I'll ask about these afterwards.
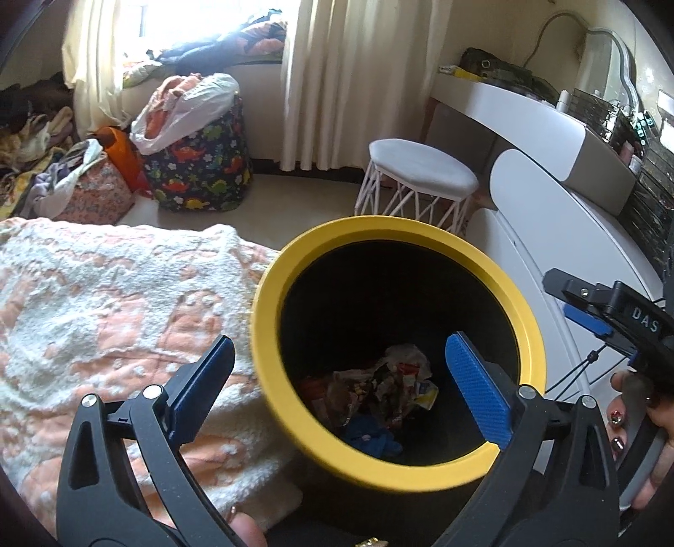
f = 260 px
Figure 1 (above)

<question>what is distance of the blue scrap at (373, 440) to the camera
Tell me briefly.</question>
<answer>Maybe 26.2 centimeters.</answer>
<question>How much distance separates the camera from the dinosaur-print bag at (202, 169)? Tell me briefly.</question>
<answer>The dinosaur-print bag at (202, 169) sits about 88.8 centimeters away.</answer>
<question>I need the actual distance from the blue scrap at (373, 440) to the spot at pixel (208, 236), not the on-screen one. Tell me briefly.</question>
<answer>It's about 30.9 centimeters.</answer>
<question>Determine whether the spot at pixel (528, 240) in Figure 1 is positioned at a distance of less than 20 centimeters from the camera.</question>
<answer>No.</answer>
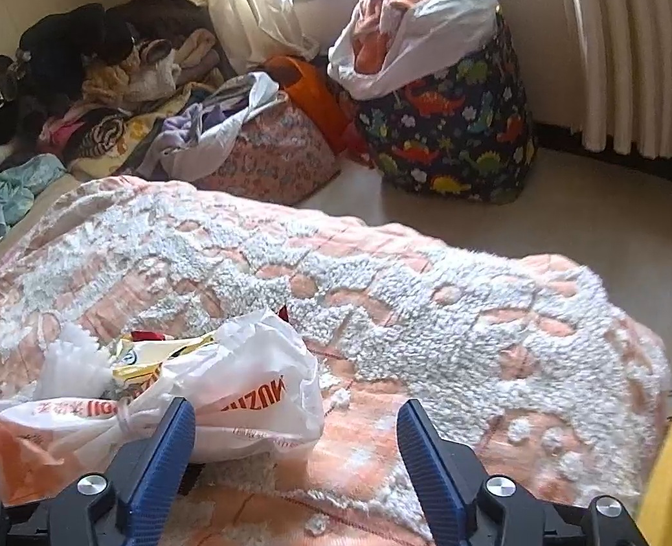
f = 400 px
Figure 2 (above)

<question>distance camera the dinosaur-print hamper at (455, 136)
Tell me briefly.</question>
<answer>I'd estimate 92.6 centimeters.</answer>
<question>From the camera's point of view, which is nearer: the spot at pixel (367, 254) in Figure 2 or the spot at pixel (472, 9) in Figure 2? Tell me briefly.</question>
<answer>That's the spot at pixel (367, 254) in Figure 2.</answer>
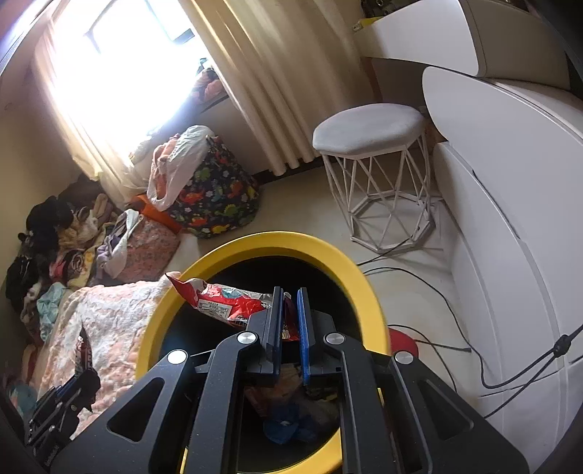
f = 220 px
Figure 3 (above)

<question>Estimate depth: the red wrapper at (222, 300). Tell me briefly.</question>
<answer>Looks like 13.3 centimeters.</answer>
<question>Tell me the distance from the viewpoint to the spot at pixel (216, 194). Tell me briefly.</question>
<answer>It's about 107.8 centimeters away.</answer>
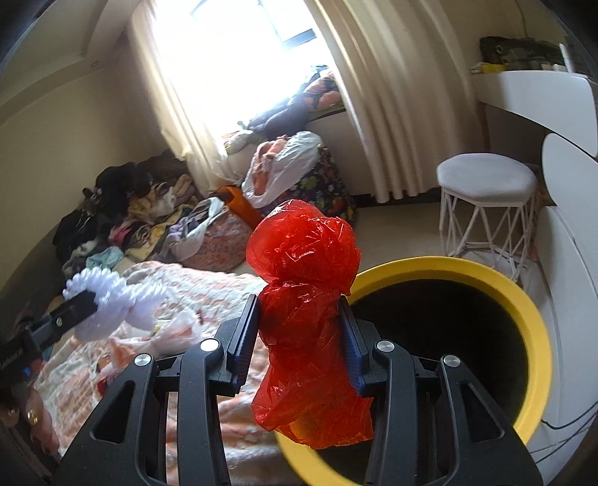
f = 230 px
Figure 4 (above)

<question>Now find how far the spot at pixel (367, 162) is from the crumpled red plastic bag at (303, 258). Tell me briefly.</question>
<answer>Roughly 113.7 centimeters.</answer>
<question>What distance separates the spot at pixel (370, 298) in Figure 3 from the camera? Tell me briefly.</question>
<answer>Estimated at 14.9 centimeters.</answer>
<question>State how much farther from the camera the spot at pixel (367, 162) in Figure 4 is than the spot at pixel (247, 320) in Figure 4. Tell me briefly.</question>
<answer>Something like 100.2 centimeters.</answer>
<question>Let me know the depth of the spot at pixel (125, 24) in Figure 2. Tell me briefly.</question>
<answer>Depth: 120.8 centimeters.</answer>
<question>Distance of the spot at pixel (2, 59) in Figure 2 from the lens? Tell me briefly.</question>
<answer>Looks like 126.0 centimeters.</answer>
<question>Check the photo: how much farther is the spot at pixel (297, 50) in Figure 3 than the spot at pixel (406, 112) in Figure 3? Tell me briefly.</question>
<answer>Depth difference is 26.3 centimeters.</answer>
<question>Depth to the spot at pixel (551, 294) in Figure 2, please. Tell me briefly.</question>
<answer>I'd say 19.3 centimeters.</answer>
